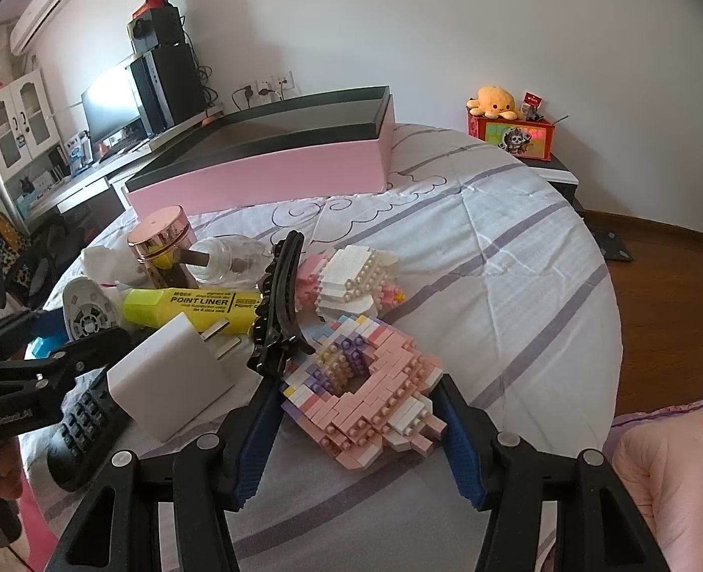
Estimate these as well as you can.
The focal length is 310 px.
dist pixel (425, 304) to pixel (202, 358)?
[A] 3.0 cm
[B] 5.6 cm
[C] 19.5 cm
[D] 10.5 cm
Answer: [D]
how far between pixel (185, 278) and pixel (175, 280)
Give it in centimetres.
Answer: 0.7 cm.
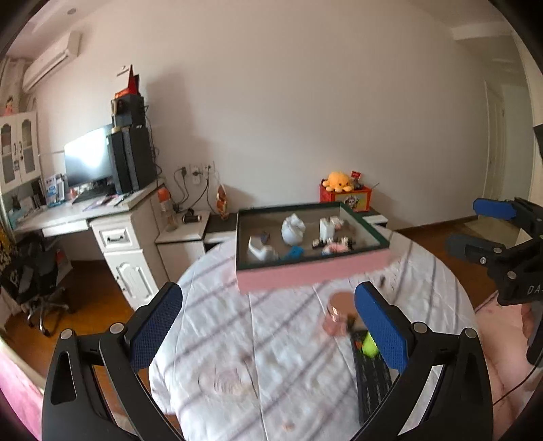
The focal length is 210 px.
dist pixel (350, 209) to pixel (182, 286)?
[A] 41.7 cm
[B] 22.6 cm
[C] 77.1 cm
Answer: [A]
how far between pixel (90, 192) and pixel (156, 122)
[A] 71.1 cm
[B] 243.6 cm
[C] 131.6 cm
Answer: [A]
